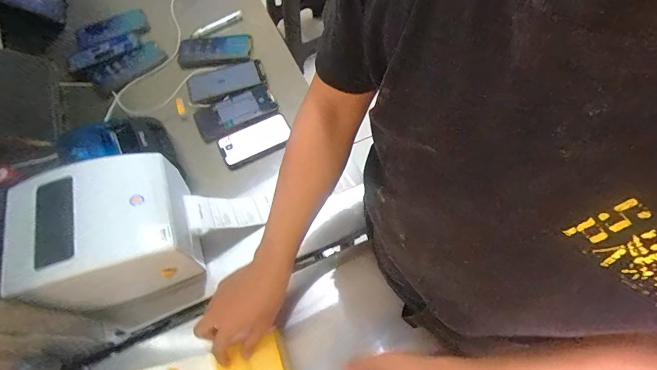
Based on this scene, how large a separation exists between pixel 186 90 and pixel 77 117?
0.38 m

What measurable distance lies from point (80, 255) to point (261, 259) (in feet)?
0.76

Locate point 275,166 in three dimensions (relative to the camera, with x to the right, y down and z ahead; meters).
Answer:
(-0.103, -0.035, 0.691)

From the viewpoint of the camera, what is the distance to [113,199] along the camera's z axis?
1.625ft

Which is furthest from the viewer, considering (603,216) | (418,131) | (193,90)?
(193,90)

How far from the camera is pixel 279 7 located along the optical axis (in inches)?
72.29

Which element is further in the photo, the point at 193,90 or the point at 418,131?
the point at 193,90

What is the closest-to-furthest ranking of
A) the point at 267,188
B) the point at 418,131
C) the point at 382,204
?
the point at 418,131 < the point at 382,204 < the point at 267,188

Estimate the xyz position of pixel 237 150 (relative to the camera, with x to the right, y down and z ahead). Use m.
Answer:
(-0.182, -0.070, 0.715)

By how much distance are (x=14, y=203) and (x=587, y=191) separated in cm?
63.3

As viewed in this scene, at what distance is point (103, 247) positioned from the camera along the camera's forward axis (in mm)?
471

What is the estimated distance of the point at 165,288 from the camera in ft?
2.00

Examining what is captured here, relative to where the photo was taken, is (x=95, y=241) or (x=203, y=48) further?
(x=203, y=48)

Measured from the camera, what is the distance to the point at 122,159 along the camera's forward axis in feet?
1.77

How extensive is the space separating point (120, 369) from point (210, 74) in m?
0.60

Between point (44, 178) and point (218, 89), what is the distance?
0.38 meters

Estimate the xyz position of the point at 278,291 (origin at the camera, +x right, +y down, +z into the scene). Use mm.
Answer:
(-66, 139, 468)

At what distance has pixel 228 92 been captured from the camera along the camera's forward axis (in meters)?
0.79

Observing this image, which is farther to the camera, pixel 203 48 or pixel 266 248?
pixel 203 48

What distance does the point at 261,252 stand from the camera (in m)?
0.47

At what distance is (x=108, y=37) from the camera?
862 mm

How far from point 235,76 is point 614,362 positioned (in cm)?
78.1

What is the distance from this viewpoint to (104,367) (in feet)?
1.93
